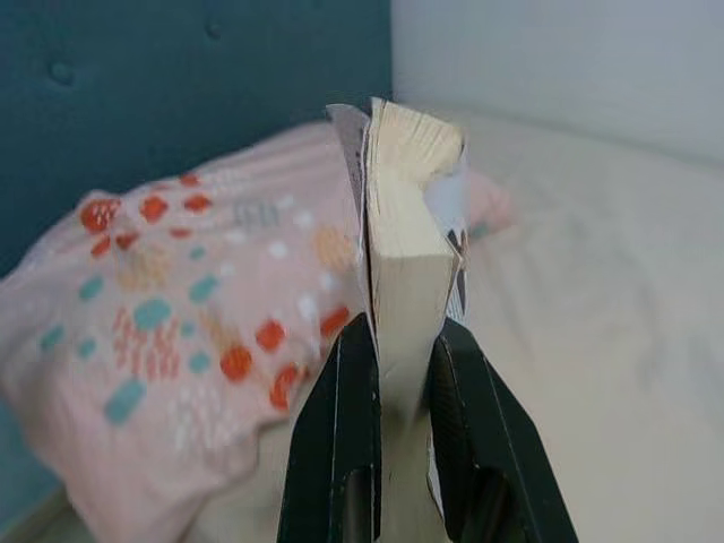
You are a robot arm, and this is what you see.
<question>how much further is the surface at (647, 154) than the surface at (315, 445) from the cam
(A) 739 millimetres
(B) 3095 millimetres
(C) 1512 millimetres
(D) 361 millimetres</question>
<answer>(A)</answer>
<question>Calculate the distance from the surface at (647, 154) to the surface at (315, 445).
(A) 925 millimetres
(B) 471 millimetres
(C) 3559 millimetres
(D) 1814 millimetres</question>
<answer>(A)</answer>
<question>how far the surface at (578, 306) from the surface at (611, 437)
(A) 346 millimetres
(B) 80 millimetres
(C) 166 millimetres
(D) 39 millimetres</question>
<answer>(C)</answer>
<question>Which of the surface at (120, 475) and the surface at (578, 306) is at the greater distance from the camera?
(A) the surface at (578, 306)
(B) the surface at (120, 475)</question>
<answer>(A)</answer>
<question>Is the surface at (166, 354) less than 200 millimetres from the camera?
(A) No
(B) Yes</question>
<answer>(A)</answer>
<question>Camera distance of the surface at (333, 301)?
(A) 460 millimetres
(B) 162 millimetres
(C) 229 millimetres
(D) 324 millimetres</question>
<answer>(A)</answer>
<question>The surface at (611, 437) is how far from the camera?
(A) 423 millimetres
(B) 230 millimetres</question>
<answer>(A)</answer>
